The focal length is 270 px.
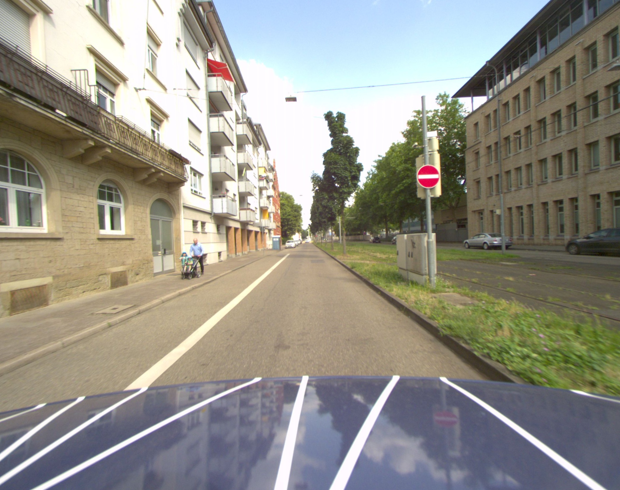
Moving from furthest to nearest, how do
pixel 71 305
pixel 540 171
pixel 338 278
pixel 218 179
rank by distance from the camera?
pixel 540 171 → pixel 218 179 → pixel 338 278 → pixel 71 305

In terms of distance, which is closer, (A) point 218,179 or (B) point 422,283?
(B) point 422,283

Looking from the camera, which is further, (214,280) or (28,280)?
(214,280)

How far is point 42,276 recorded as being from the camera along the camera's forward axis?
6.53 metres

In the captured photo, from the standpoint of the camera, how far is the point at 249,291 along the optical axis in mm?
8954

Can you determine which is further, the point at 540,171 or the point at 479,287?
the point at 540,171

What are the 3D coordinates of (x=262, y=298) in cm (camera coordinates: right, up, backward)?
(-140, -155, -773)

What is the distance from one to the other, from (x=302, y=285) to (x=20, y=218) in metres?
8.07

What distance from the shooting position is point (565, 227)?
2050cm

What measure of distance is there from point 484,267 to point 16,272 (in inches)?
625

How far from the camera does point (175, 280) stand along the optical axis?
11566 millimetres

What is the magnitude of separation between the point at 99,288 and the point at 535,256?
72.4ft

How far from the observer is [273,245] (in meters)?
50.8

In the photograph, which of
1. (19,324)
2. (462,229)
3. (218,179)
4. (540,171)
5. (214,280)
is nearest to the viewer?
(19,324)

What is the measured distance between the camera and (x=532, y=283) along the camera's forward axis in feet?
27.3

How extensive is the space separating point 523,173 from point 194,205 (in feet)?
89.9

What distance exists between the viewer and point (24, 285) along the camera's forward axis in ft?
20.0

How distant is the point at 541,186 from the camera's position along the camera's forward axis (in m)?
22.5

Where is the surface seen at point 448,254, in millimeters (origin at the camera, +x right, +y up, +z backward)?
(9869, -652, -19457)

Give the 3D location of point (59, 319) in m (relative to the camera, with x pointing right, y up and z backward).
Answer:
(-5.81, -1.71, -6.10)

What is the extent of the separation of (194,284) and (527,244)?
27449mm

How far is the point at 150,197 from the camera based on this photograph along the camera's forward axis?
1119 cm

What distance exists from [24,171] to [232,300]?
6117 millimetres
